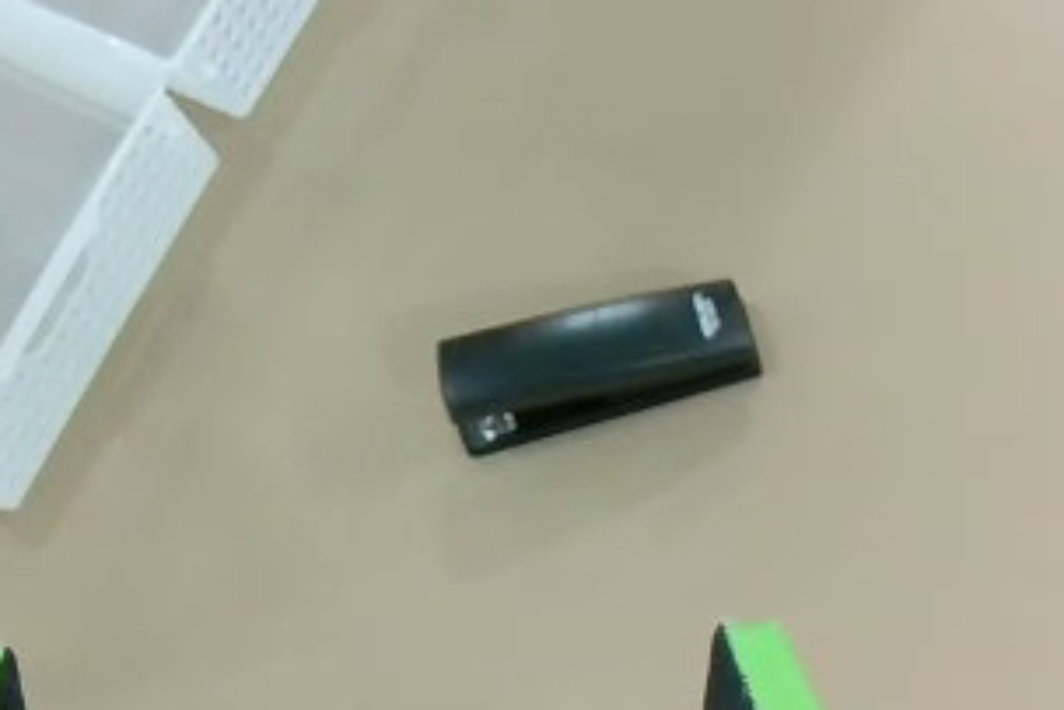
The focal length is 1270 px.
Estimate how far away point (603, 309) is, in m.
0.453
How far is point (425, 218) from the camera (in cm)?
54.1
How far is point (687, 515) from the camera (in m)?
0.459
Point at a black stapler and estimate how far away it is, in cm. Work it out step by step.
Location: (568, 368)
Opposite edges: (445, 403), (748, 316)
Size in pixels = sqrt((748 - 445)^2 + (403 - 316)^2) = 315 px
True size ≈ 11.4 cm
Distance from the camera = focal length * true size / size in pixels = 1270 * 11.4 / 315 = 46.0 cm
